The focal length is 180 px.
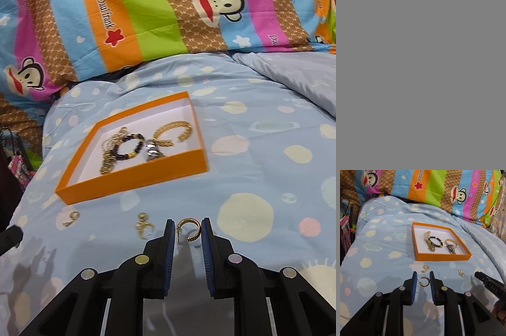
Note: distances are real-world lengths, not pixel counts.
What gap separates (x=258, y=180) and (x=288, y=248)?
75 millimetres

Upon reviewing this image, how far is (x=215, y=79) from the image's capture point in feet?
1.39

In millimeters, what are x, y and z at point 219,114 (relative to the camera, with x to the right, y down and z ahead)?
(84, -89, 280)

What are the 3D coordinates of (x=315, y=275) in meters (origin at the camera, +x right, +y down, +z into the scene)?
(0.103, 0.075, 0.077)

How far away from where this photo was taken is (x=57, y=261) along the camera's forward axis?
0.534 ft

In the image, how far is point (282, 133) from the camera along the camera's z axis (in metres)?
0.20

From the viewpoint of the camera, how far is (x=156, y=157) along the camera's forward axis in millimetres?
228

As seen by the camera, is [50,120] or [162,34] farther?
[50,120]

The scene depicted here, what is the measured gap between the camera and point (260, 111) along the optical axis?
25.5 centimetres

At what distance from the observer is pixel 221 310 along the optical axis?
0.09 m

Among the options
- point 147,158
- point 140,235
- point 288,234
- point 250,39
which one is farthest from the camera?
point 250,39

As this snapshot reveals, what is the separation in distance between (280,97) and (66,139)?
1.796 ft

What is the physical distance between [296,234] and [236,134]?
155 millimetres

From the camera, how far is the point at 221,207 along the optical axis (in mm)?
151

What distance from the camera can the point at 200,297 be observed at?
0.331 feet

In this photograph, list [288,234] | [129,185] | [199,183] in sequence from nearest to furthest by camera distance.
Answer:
[288,234], [199,183], [129,185]

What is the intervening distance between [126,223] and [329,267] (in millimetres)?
188

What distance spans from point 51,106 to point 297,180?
82.3cm

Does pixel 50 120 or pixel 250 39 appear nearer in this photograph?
pixel 250 39

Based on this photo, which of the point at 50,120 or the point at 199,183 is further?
the point at 50,120

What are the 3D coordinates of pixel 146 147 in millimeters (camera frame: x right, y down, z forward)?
(-29, -29, 249)

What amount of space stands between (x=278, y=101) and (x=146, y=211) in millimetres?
290

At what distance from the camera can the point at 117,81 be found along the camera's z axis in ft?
1.97
